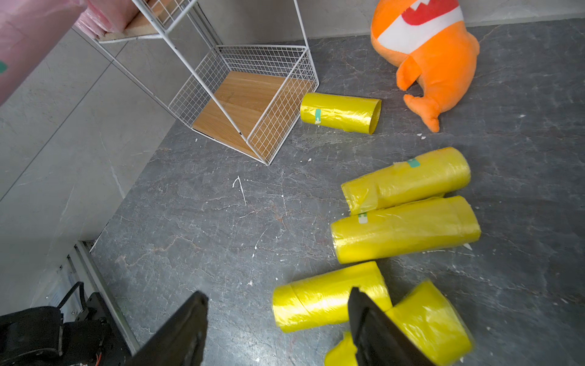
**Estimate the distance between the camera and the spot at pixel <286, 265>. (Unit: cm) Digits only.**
31.1

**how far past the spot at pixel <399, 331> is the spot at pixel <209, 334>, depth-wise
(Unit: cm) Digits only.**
25.0

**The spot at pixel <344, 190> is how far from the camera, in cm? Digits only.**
27.2

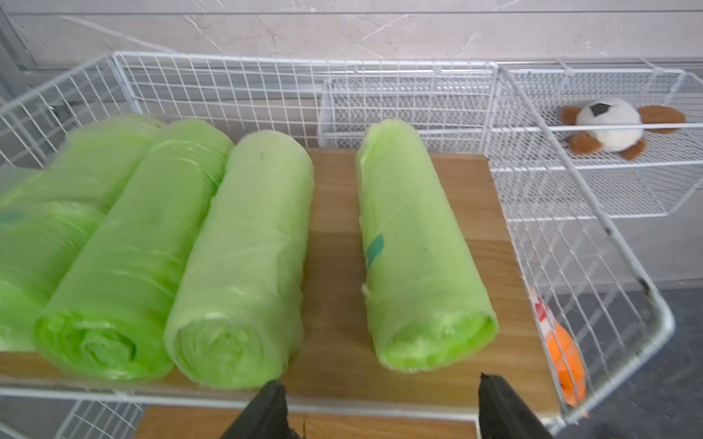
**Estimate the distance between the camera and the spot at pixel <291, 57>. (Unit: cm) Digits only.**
39.0

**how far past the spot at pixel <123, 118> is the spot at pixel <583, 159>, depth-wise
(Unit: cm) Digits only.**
9.8

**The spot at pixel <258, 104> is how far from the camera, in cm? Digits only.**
42.2

